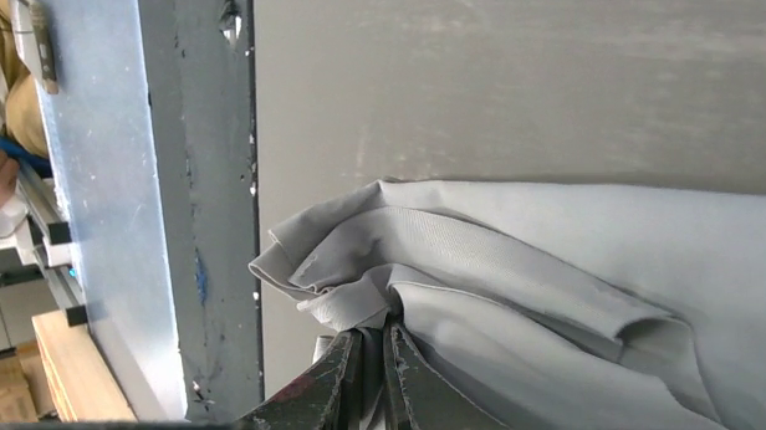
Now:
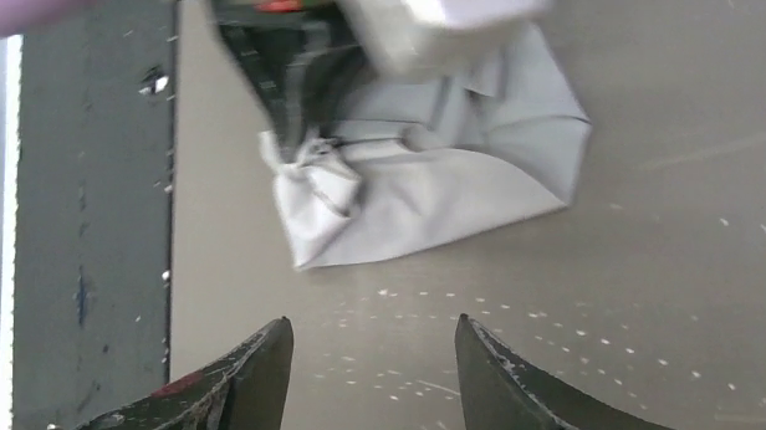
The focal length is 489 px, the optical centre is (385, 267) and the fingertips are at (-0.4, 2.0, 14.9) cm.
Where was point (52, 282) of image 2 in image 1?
[184, 257]
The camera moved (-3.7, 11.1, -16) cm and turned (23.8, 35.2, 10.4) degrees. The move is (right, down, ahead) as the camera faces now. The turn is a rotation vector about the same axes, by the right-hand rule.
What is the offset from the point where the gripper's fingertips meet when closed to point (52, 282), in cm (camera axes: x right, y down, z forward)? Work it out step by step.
In image 1: (184, 257)
Lens distortion: small
With the camera's turn undone = (184, 257) rotated by (-23.8, -35.2, -10.4) degrees = (-451, 685)
Disparity in x = -451 - 52 = -503 px
Pixels from centre = -451 - 385 = -836 px
Depth = (focal length * move right - pixels from centre * move ahead) / disparity = (489 * (-3.7) - (-836) * (-16)) / (-503) = (-1809.3 - 13376) / (-503) = -15185.3 / (-503) = 30.2 cm
Right of the camera ≈ -20.8 cm
Down from the camera ≈ 0.9 cm
From the fingertips = (right, down, depth) - fingertips = (-20.8, 0.9, 30.2) - (-0.4, 2.0, 14.9) = (-20.4, -1.1, 15.3) cm
Would the fingertips close on that exact spot? no
